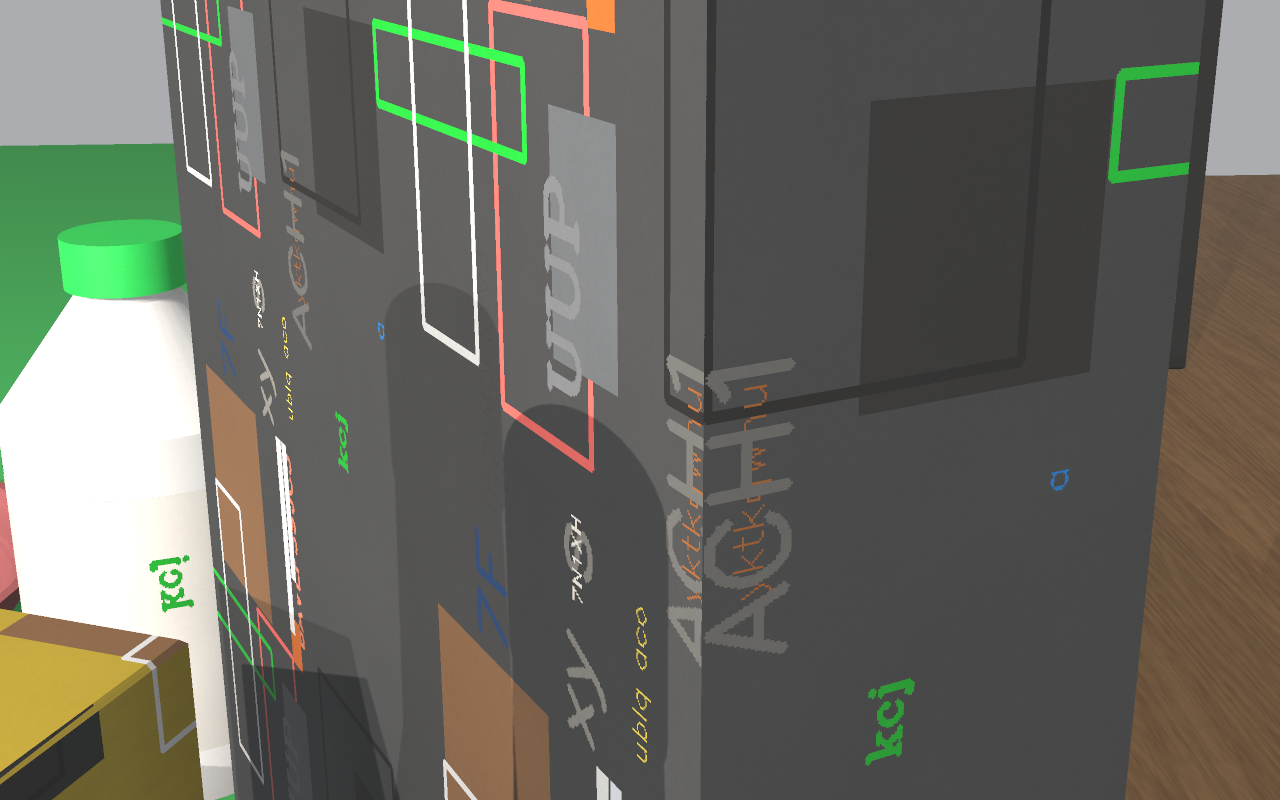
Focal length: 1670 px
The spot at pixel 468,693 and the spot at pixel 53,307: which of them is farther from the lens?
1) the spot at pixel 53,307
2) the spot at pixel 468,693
1) the spot at pixel 53,307
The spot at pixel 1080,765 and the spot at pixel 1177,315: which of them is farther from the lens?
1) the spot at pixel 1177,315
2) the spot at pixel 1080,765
1) the spot at pixel 1177,315
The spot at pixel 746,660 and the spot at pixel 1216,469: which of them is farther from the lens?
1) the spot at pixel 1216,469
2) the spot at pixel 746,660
1) the spot at pixel 1216,469
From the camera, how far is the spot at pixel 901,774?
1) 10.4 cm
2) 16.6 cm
2) 16.6 cm
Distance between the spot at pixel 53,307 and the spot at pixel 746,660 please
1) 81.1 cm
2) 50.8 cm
1) 81.1 cm
